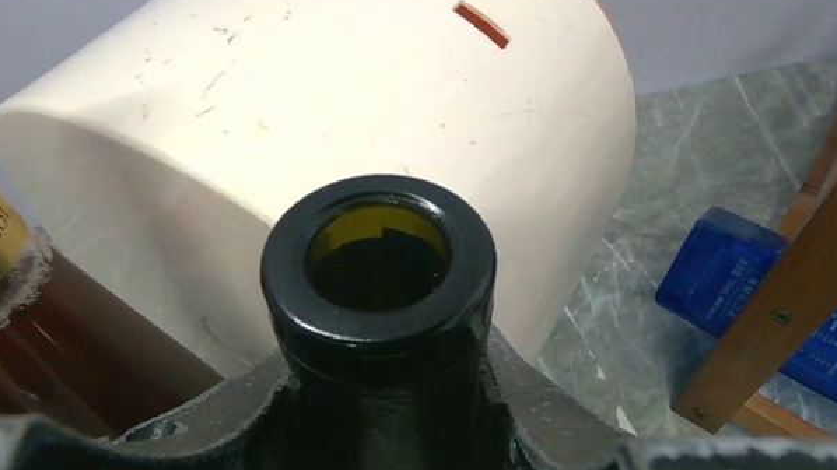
Operator: If you cut the picture in two and binned the half with the bottle @ [27, 340], which half, right or left, did you bin?
Robot: left
Operator: When the gripper slides sideways to push the bottle @ [27, 340], which side of the gripper trails, right or left, from the camera's view?
Robot: right
